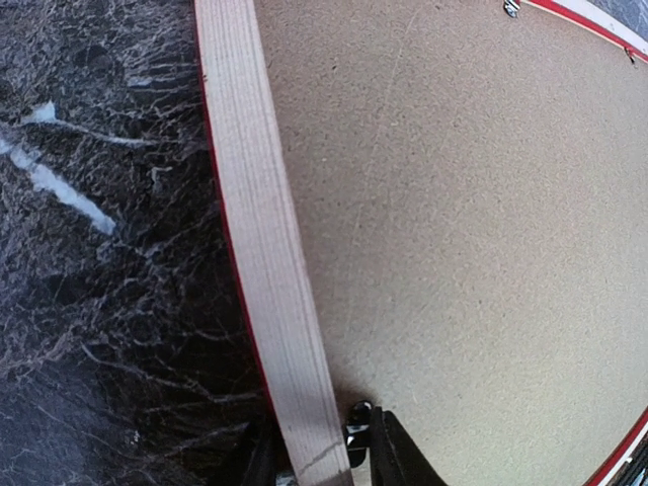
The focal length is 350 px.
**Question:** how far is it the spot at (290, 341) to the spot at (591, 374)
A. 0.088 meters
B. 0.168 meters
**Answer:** B.

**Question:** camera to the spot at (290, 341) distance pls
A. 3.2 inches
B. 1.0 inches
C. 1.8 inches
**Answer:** A.

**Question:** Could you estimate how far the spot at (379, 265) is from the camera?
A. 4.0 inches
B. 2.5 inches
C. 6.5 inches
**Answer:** A.

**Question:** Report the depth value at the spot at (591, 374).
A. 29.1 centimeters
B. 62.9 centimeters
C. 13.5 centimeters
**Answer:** C.

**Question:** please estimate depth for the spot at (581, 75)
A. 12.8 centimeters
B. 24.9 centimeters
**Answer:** A.

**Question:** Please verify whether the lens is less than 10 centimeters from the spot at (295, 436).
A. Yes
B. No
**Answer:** A.

